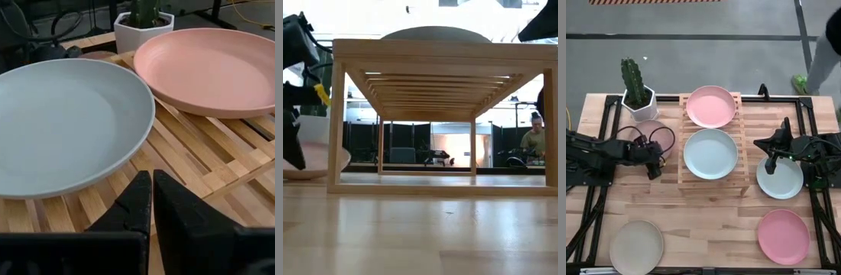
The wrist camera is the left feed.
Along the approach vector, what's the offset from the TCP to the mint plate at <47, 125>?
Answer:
0.145 m ahead.
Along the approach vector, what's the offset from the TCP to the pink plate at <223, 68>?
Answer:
0.231 m ahead.
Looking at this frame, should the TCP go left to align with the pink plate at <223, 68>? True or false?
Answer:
False
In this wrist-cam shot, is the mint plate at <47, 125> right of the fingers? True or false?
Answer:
False
